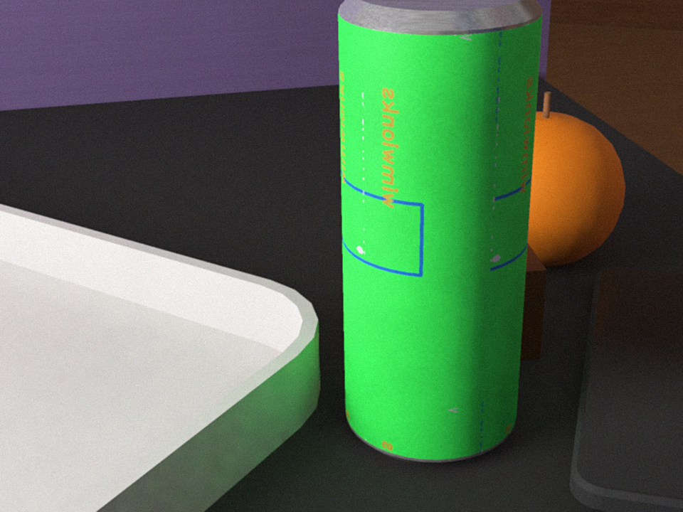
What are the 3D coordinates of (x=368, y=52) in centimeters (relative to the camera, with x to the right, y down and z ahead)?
(0.7, -5.1, 26.0)

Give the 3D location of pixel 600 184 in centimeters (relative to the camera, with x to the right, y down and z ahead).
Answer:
(9.8, -2.7, 39.6)

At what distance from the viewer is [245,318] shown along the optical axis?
0.370 metres

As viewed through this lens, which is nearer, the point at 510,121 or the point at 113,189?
the point at 510,121

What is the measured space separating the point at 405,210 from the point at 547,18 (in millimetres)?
457

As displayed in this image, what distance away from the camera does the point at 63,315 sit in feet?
1.283

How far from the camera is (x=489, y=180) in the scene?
10.59 inches

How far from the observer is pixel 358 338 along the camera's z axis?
300 mm

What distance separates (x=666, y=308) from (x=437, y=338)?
12.9 cm

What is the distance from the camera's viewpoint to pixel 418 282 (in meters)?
0.279

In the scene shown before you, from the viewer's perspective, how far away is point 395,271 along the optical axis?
28.0 cm

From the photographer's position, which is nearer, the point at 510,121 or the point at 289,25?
the point at 510,121

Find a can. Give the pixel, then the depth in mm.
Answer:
(435,219), 271 mm

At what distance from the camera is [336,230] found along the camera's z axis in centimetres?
46.5

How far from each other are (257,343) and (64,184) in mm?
199

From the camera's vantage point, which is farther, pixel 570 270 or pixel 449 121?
pixel 570 270

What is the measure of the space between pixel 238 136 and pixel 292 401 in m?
0.291

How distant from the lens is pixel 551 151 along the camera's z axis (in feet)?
1.294
